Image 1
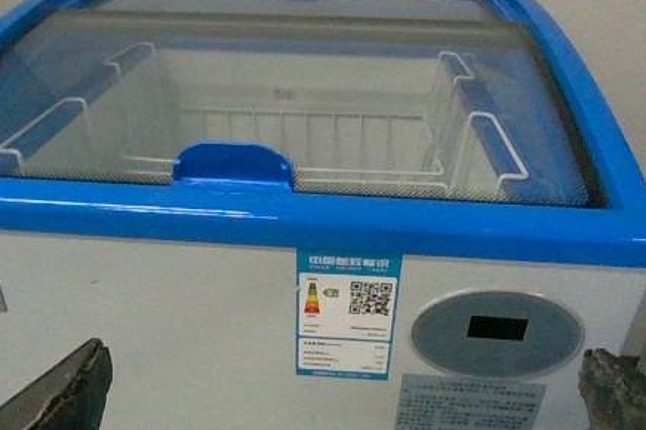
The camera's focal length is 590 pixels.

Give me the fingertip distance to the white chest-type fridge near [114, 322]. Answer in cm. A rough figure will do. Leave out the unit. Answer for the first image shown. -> 33
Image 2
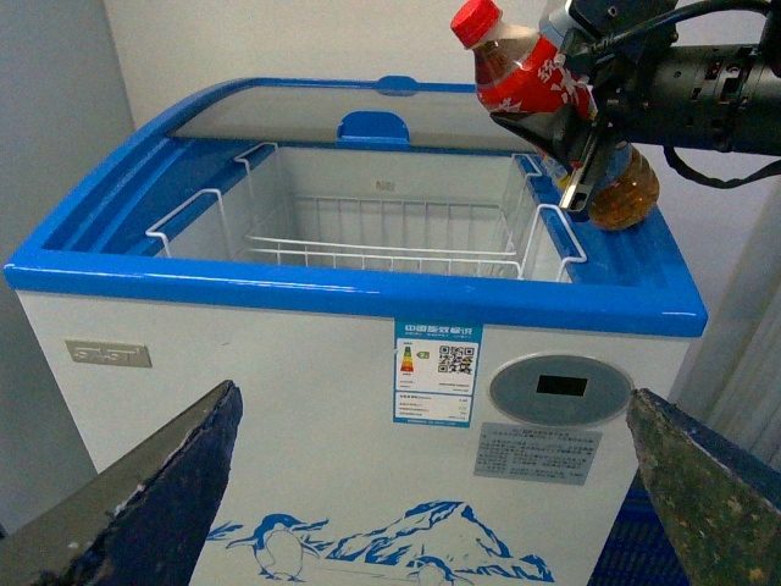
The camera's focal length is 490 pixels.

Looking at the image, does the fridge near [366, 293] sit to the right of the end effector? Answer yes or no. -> No.
